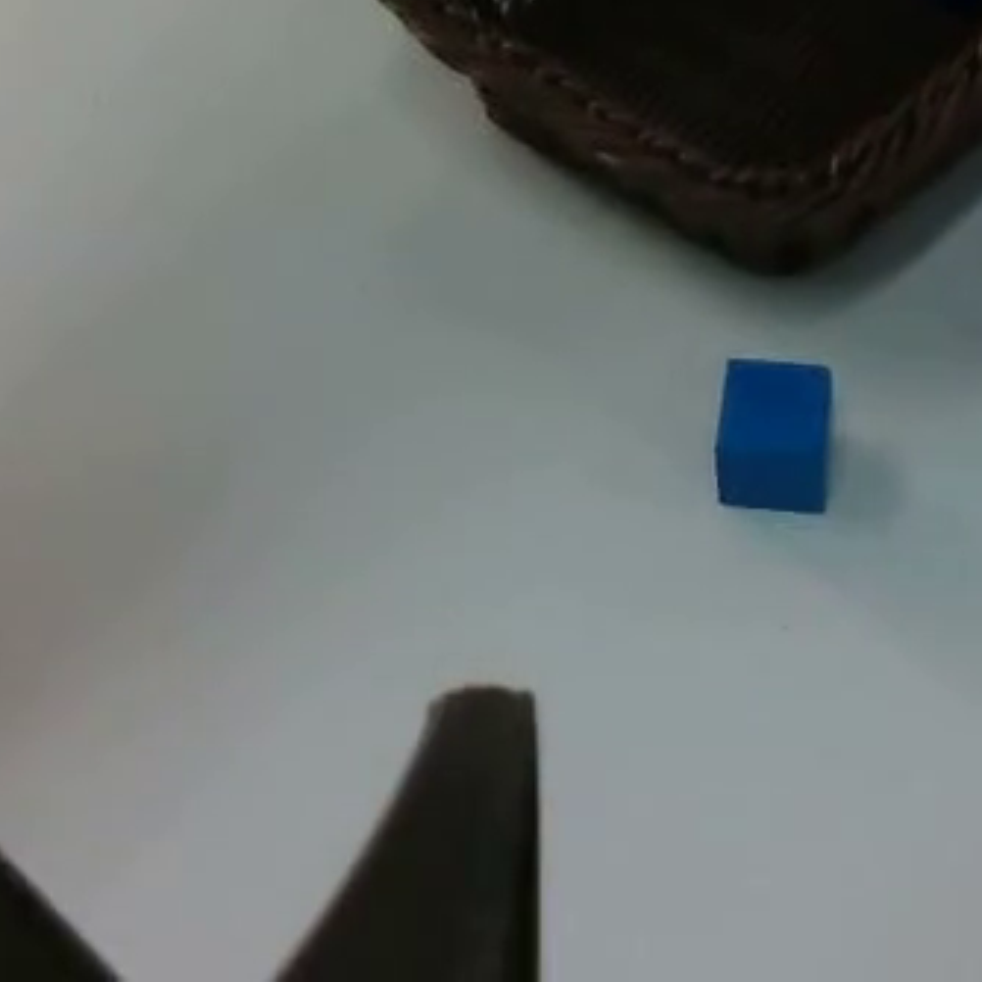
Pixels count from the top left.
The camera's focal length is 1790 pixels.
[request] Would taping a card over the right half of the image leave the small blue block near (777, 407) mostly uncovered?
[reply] no
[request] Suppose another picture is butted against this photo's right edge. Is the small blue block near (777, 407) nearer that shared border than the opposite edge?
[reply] yes
